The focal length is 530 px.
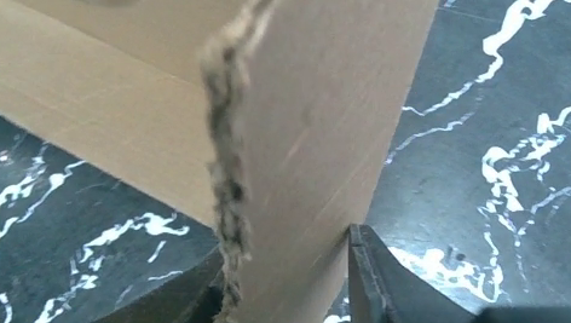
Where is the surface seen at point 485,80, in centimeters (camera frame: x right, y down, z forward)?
(9.8, -4.0, 25.1)

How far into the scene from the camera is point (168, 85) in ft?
0.88

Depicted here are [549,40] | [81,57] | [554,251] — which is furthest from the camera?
[81,57]

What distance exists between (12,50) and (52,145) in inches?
2.27

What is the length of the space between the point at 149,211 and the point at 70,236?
0.128 feet

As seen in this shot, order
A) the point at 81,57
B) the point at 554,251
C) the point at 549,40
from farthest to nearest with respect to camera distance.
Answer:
the point at 81,57 > the point at 549,40 > the point at 554,251

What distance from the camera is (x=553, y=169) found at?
233 mm

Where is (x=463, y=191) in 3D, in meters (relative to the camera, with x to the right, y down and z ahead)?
(0.082, 0.014, 0.236)

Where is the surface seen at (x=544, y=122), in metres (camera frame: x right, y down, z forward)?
(0.124, -0.019, 0.240)

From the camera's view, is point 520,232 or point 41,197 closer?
point 520,232

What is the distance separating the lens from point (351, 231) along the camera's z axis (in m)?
0.14

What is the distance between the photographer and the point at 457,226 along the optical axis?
0.23m

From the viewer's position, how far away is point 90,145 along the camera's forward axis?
0.26 meters

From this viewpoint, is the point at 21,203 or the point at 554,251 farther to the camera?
the point at 21,203

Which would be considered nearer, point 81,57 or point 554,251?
point 554,251

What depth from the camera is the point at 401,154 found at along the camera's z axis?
0.25 m

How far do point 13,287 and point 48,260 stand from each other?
1.9 centimetres

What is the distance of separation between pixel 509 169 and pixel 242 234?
0.634 feet

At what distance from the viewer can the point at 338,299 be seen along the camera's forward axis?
0.23 meters

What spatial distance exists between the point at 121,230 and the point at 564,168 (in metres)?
0.21

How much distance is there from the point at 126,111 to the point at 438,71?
0.510 ft

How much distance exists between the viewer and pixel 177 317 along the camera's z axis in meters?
0.08

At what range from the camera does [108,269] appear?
0.25m
